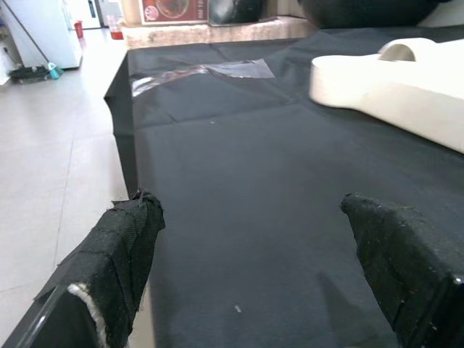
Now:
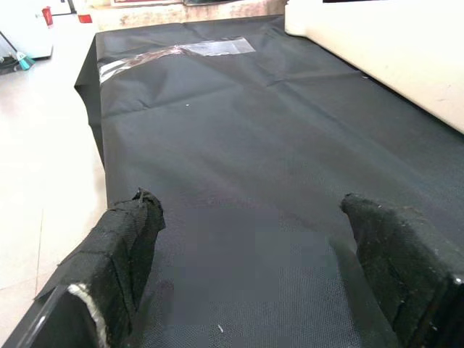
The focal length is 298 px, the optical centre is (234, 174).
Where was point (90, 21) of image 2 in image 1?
[122, 38]
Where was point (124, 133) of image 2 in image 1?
[154, 144]
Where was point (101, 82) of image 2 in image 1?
[134, 96]
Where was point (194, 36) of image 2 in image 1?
[218, 56]
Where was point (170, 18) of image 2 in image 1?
[195, 37]
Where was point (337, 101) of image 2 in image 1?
[350, 124]
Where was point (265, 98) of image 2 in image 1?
[283, 119]
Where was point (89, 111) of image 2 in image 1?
[115, 121]
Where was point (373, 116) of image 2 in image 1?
[383, 140]
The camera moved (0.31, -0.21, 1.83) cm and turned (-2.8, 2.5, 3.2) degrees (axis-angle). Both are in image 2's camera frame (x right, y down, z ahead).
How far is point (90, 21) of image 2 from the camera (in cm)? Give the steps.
Same point in image 1: (122, 38)
Lens distortion: small
With the camera's turn undone = (122, 38) rotated by (2.8, -2.5, -3.2) degrees = (96, 24)
Shift in x = 96 - 90 = 6 px, too small to triangulate
Estimated depth ~ 71.3 cm
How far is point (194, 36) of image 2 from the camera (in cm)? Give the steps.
Same point in image 1: (218, 56)
Lens distortion: small
With the camera's turn undone = (218, 56) rotated by (2.8, -2.5, -3.2) degrees = (197, 40)
Shift in y = 40 - 36 = 4 px, too small to triangulate
Estimated depth ~ 41.2 cm
